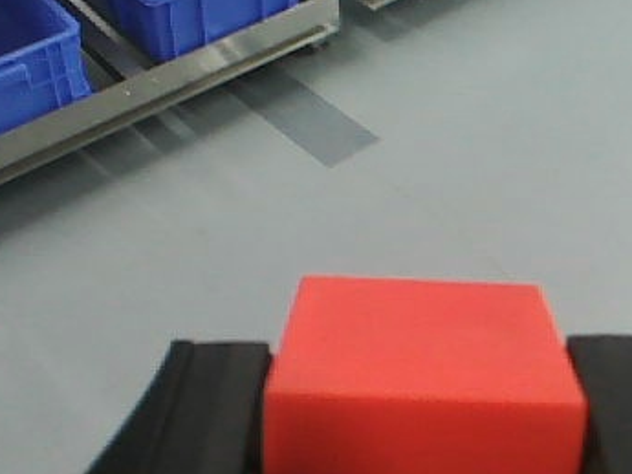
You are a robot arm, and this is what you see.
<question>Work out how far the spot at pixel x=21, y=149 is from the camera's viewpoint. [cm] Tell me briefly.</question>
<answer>Looks like 153 centimeters.</answer>
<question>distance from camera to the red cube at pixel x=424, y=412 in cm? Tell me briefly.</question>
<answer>About 9 centimeters.</answer>
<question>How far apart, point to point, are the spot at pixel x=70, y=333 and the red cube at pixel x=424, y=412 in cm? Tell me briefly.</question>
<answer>~134 centimeters</answer>
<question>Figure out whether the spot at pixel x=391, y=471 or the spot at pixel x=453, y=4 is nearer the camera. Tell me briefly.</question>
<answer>the spot at pixel x=391, y=471</answer>
